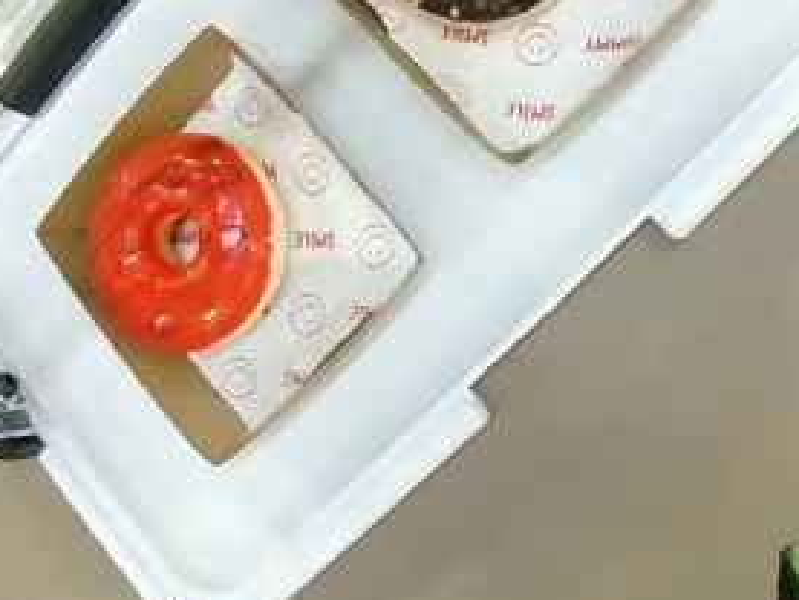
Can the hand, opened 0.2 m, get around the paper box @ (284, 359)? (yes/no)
yes
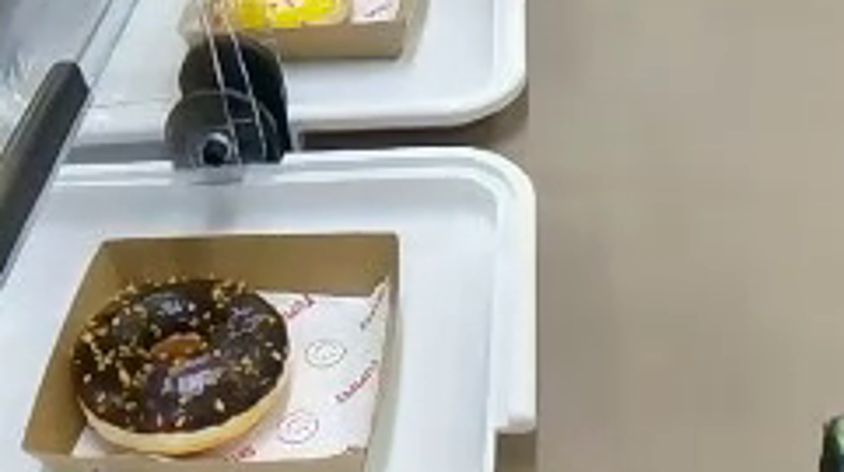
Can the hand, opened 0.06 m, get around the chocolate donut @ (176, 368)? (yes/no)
no
